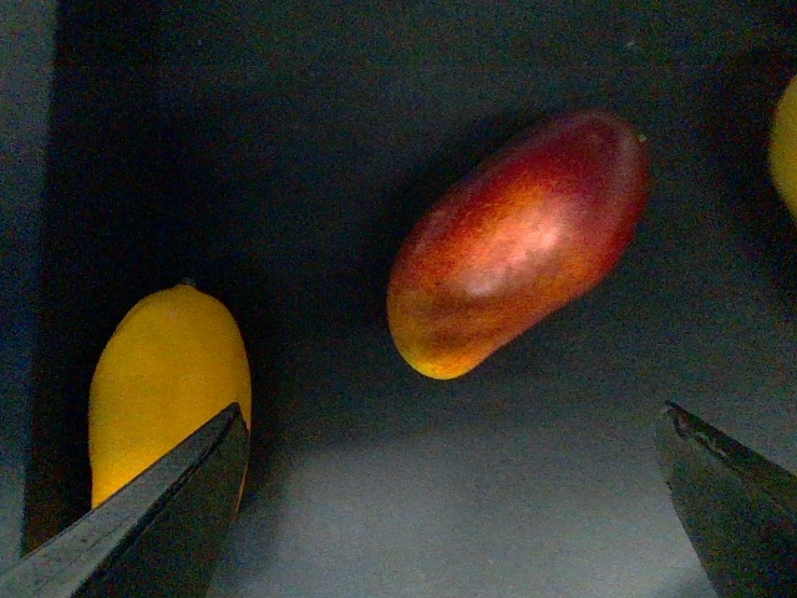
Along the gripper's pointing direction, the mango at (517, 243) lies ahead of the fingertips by 2.9 inches.
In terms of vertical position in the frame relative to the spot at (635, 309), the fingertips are further down.
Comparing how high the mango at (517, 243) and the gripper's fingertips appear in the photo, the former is higher.
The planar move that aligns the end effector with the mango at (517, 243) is 1.2 inches right and 0.3 inches up.
